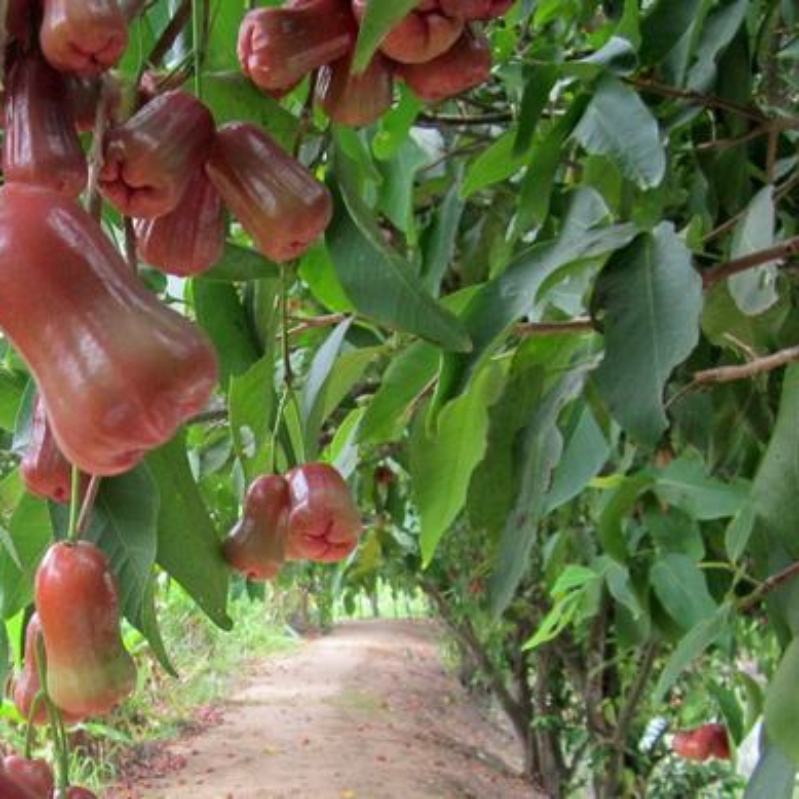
[request] Which one is closer to the lens, point x=68, y=401 or the green leaf at x=533, y=485, in this image?
[reply] Point x=68, y=401
[request] So how far away from us is point x=641, y=276 in this picture? In centimetres, please. No need to be exact.
[reply] Approx. 84cm
[request] Give the depth of point x=645, y=64 relative to the camera. In centimetres, please. No need to be exact.
[reply] Approx. 109cm
[request] Camera-to-point x=446, y=483 range? In centimetres, please. No need to be exact.
[reply] Approx. 99cm
[request] Estimate the true distance between point x=641, y=276 and the green leaf at x=533, y=485. In centimetres, please. No need to be exact.
[reply] Approx. 21cm
[request] How much is the distance from point x=68, y=401 to point x=645, y=64? In centimetres, please. No need to be exact.
[reply] Approx. 70cm
